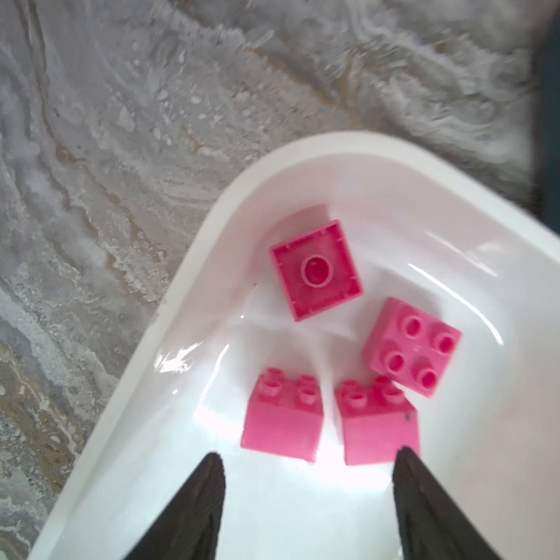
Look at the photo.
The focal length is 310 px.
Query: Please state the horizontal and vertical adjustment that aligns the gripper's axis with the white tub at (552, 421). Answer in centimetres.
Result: You'd move 10.7 centimeters right and 2.1 centimeters down.
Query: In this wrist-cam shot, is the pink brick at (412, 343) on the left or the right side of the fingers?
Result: Right.
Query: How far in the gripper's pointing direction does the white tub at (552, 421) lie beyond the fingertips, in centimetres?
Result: The white tub: 3.5 centimeters.
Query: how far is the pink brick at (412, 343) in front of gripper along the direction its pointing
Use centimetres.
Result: Close to 5.1 centimeters.
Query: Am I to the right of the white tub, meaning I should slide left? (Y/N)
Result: N
